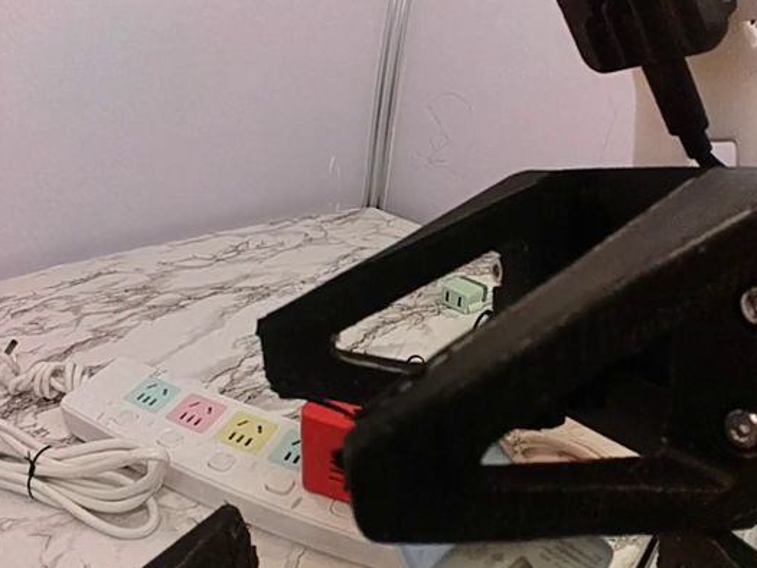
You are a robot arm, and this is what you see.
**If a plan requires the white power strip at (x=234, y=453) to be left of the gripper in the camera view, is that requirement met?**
yes

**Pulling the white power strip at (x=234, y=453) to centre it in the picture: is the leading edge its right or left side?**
right

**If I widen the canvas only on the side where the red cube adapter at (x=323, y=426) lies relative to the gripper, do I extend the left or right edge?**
left

